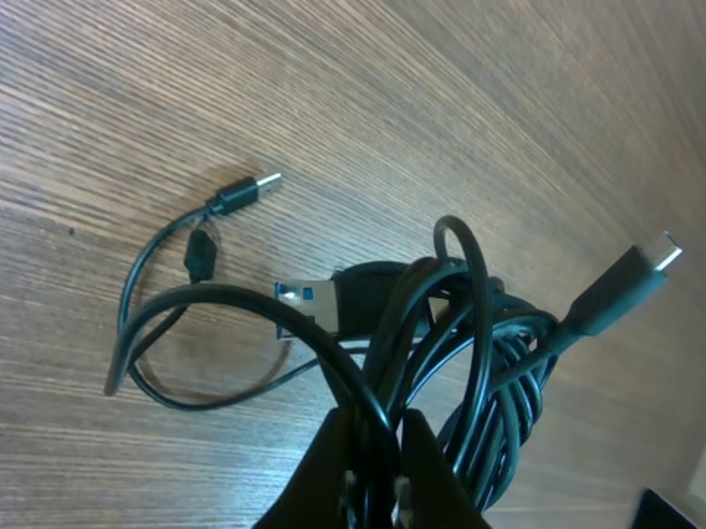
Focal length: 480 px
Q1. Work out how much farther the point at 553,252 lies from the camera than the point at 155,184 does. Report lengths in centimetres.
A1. approx. 15.8 cm

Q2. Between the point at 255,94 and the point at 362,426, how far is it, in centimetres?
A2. approx. 17.0 cm

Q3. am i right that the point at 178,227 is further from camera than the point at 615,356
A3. no

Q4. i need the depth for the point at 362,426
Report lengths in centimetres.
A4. approx. 8.7 cm

